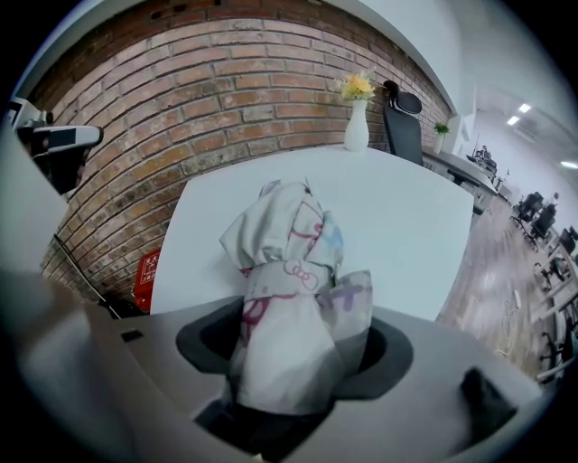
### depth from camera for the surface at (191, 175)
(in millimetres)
Looks like 399 millimetres.

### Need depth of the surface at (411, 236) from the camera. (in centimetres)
About 15.0 centimetres from the camera.

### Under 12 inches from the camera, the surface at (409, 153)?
nope

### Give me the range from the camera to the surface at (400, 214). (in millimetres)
It's roughly 183 millimetres from the lens.

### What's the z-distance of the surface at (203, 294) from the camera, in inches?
Roughly 4.6 inches from the viewpoint.

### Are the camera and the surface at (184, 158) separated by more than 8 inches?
yep

